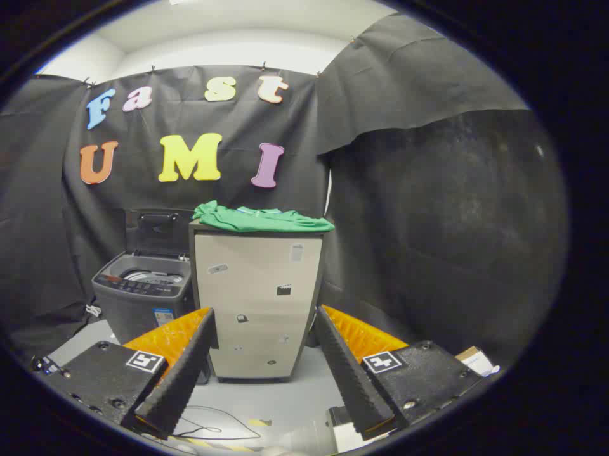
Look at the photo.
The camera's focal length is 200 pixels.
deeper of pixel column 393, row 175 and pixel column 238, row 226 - pixel column 393, row 175
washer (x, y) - column 143, row 294
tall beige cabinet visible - yes
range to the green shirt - 559 mm
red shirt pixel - not visible
